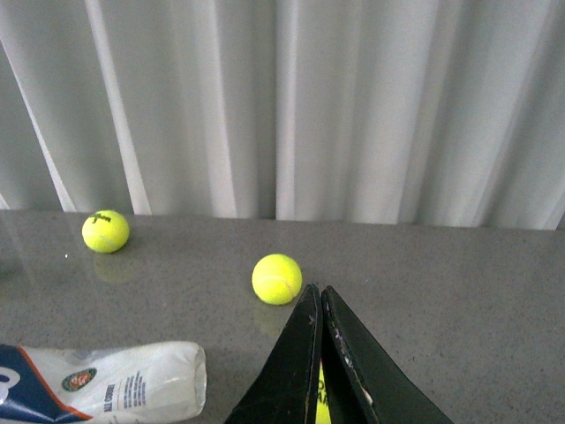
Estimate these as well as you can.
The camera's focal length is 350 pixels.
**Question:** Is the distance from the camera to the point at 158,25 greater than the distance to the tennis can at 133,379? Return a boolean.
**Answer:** true

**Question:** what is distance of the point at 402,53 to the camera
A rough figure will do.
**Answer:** 20 inches

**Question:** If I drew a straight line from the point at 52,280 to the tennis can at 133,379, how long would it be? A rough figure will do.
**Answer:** 12 inches

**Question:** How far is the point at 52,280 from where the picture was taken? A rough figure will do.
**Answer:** 21 inches

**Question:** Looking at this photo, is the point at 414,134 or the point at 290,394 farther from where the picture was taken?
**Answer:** the point at 414,134

